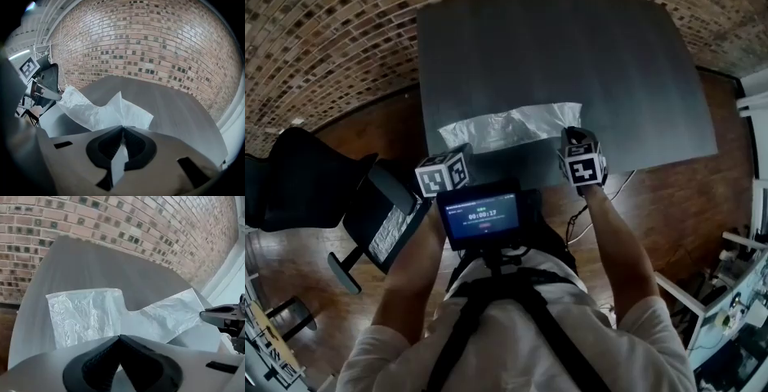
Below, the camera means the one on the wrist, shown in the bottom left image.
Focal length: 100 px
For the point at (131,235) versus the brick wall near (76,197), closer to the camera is the brick wall near (76,197).
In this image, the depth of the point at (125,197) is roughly 426 mm.
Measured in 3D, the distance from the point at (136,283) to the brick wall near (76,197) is 553 mm.
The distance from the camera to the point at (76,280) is 248 mm.
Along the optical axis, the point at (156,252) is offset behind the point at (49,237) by 378 mm.
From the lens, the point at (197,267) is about 1284 mm away.
